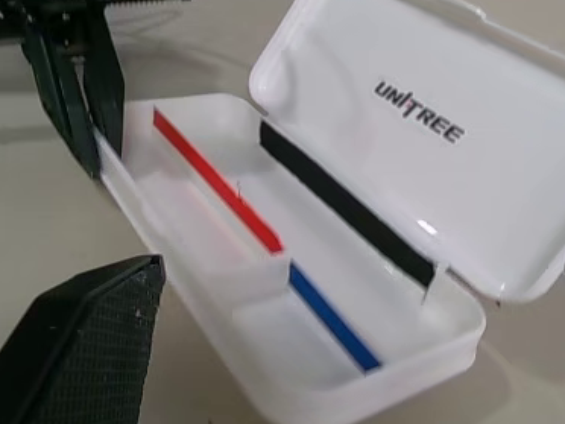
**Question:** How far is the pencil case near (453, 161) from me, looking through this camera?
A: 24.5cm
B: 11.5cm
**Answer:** A

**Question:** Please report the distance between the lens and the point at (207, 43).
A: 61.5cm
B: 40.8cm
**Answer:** B

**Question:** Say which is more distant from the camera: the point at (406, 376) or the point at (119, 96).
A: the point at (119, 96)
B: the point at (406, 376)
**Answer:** A

